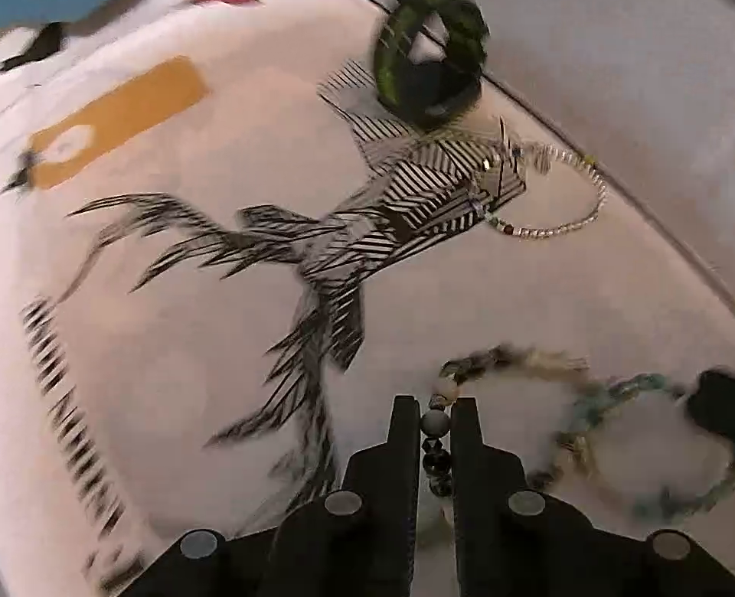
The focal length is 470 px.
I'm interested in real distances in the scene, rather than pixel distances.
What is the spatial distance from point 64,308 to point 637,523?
23.2 centimetres

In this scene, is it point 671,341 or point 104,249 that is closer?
point 671,341

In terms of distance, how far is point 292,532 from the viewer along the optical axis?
0.238 ft

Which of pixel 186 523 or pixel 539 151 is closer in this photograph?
pixel 186 523

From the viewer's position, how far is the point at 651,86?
0.750 ft

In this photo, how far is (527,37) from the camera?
0.248 m

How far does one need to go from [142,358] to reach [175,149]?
0.342 feet

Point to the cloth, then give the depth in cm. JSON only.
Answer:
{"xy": [707, 92], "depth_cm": 23.0}

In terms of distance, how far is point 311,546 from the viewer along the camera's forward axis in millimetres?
69

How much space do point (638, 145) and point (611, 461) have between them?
0.161 m

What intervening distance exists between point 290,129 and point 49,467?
178 millimetres

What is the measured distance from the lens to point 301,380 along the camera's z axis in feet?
0.508

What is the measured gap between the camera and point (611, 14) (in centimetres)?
27.0

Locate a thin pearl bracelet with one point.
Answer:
(562,214)

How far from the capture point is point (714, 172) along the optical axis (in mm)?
196

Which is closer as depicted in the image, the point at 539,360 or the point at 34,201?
the point at 539,360

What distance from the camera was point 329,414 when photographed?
14.9 centimetres

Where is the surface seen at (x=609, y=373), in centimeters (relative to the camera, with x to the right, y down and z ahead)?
(8.5, 2.8, 15.1)

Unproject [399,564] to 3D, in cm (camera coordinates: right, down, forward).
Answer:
(0.4, 4.4, 6.9)
